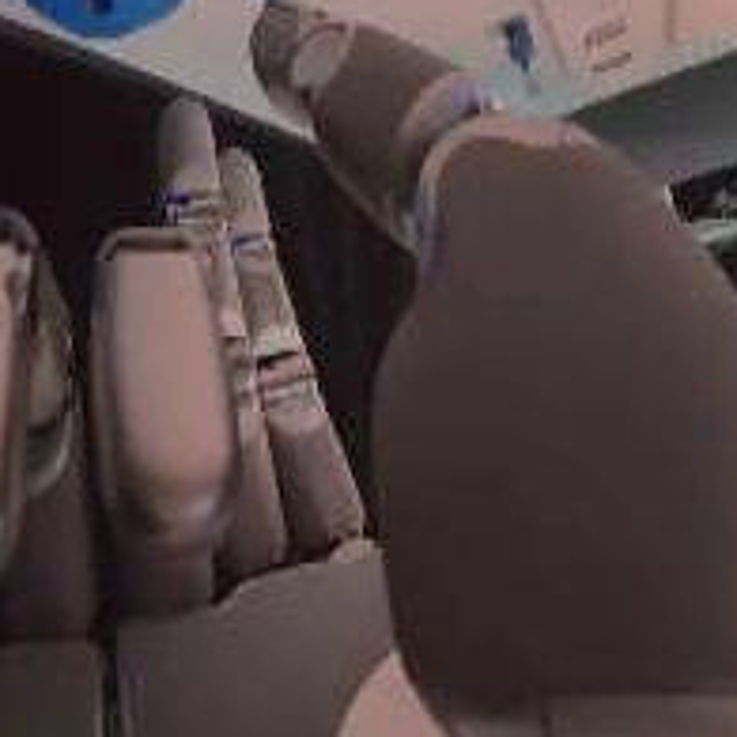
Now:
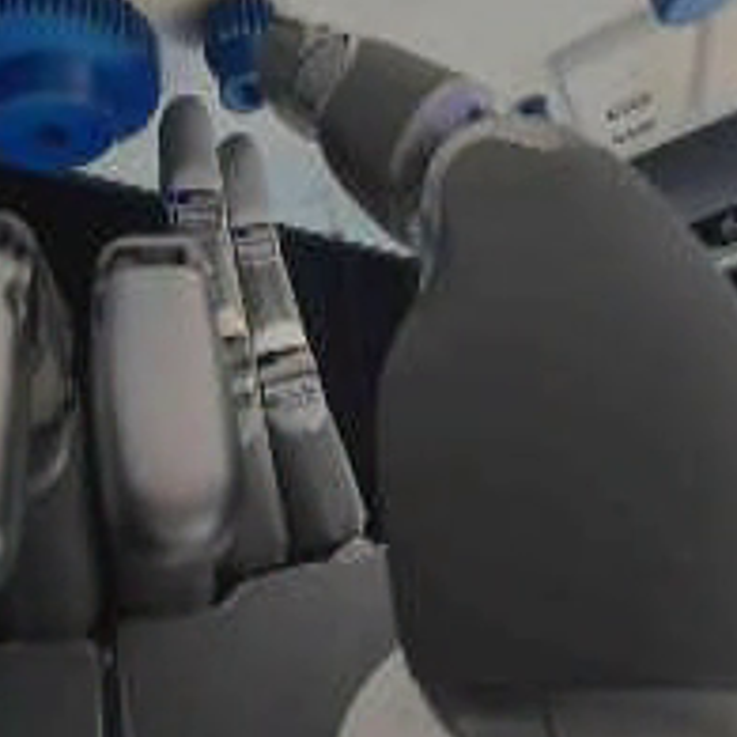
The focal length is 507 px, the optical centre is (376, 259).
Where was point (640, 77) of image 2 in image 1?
[614, 6]
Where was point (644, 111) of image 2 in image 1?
[621, 41]
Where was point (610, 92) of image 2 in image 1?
[586, 19]
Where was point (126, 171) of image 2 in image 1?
[157, 56]
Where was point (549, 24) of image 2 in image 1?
out of view
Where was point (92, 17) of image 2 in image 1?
out of view
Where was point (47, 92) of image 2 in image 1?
out of view
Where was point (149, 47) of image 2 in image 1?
out of view
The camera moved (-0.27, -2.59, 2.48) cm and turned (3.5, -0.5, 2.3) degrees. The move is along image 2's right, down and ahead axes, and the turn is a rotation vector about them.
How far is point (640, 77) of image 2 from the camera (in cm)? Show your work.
Same point in image 1: (614, 6)
Lens distortion: too large to triangulate
Estimated depth ≈ 19.4 cm
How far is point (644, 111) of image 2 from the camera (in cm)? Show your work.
Same point in image 1: (621, 41)
Lens distortion: too large to triangulate
Estimated depth ≈ 22.8 cm
